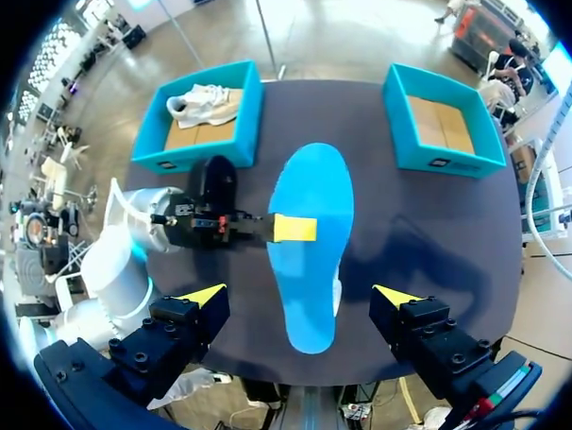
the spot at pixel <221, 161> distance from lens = 223 mm.
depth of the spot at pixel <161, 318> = 64 mm.
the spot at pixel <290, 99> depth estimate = 561 mm.
